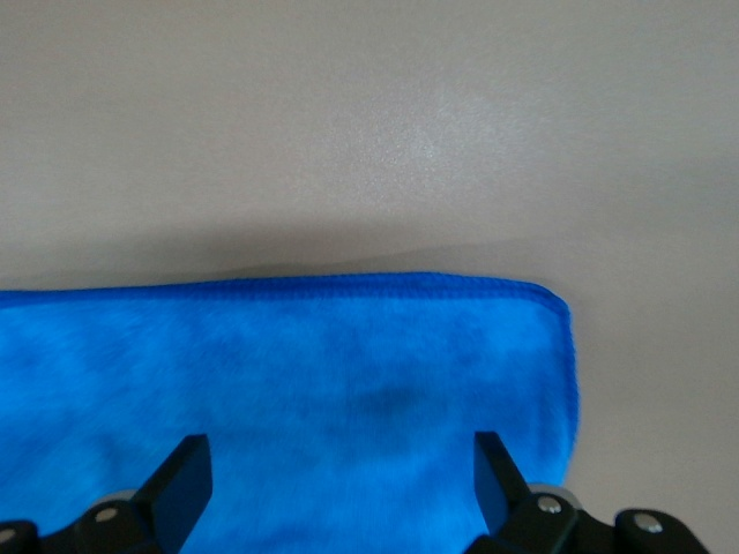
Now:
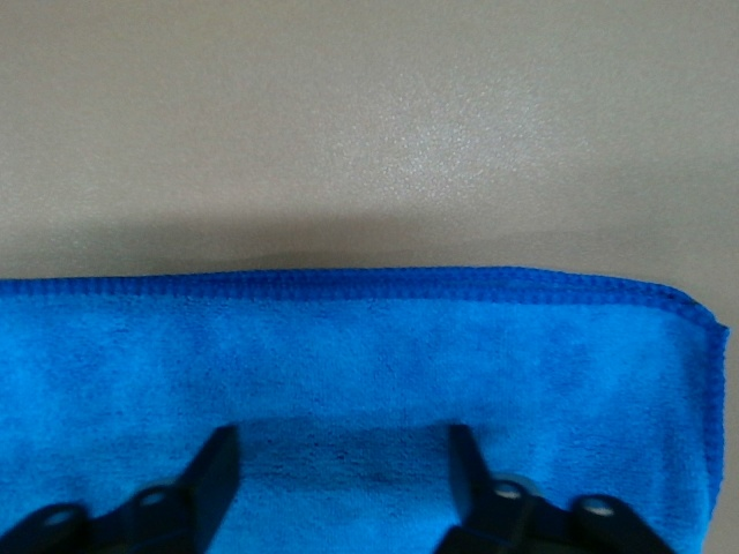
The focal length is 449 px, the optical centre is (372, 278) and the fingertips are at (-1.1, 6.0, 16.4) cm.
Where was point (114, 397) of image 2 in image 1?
[133, 376]
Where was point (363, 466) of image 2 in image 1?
[319, 424]
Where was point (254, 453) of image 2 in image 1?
[237, 416]
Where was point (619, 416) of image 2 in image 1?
[509, 381]
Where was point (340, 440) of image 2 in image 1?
[302, 404]
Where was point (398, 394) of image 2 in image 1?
[344, 368]
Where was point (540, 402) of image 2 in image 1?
[450, 372]
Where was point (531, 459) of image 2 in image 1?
[445, 416]
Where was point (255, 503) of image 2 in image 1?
[241, 454]
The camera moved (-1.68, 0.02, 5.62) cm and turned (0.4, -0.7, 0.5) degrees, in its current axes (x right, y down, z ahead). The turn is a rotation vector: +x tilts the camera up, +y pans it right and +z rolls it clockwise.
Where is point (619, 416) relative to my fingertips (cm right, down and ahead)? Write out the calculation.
Same point in image 1: (509, 381)
Lens distortion: small
Without the rotation = (509, 381) rotated by (-0.4, 0.7, -0.5) degrees = (516, 383)
Parallax in x = 516 − 619 = -103 px
Pixels from centre = 516 − 372 = 144 px
Depth = (focal length × move right − pixels from centre × move ahead) / parallax = (449 × (-1.68) − 144 × 5.62) / (-103) = (-754.32 − 809.28) / (-103) = -1563.6 / (-103) = 15.2 cm
Right of the camera = (x − centre x) × depth / focal length = (619 − 372) × 15.2 / 449 = 8.4 cm
Down from the camera = (y − centre y) × depth / focal length = (416 − 278) × 15.2 / 449 = 4.7 cm
From the fingertips = (right, down, depth) − fingertips = (8.4, 4.7, 15.2) − (-1.1, 6.0, 16.4) = (9.5, -1.3, -1.2) cm
Between the fingers? no
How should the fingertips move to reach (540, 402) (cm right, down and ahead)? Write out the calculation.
Same point in image 1: (450, 372)
Lens distortion: small
Without the rotation = (450, 372) rotated by (-0.4, 0.7, -0.5) degrees = (457, 375)
Parallax in x = 457 − 540 = -83 px
Pixels from centre = 457 − 372 = 85 px
Depth = (focal length × move right − pixels from centre × move ahead) / parallax = (449 × (-1.68) − 85 × 5.62) / (-83) = (-754.32 − 477.7) / (-83) = -1232.02 / (-83) = 14.8 cm
Right of the camera = (x − centre x) × depth / focal length = (540 − 372) × 14.8 / 449 = 5.5 cm
Down from the camera = (y − centre y) × depth / focal length = (402 − 278) × 14.8 / 449 = 4.1 cm
From the fingertips = (right, down, depth) − fingertips = (5.5, 4.1, 14.8) − (-1.1, 6.0, 16.4) = (6.6, -1.9, -1.6) cm
Between the fingers? no
